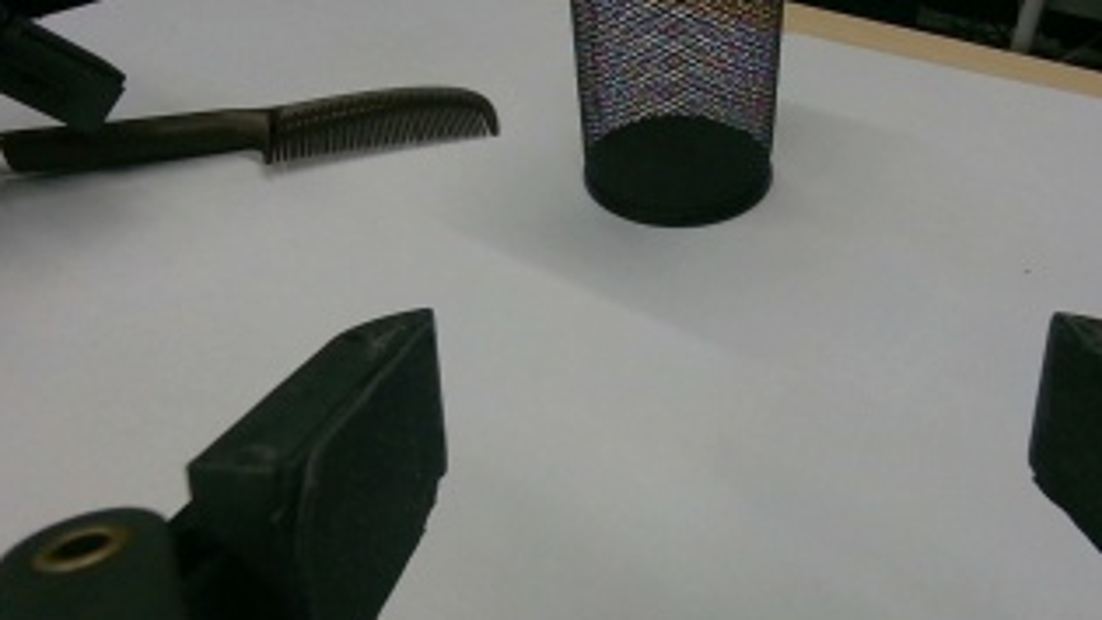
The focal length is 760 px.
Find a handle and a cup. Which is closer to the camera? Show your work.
Handle: pixel (50, 152), depth ≈ 32.9 cm
Cup: pixel (683, 33), depth ≈ 25.6 cm
Compare the depths: 25.6 < 32.9
Closer: cup
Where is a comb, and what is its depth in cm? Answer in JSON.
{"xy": [379, 120], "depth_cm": 36.1}
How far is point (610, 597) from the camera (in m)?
0.192
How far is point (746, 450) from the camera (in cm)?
22.6
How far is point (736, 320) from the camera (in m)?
0.269
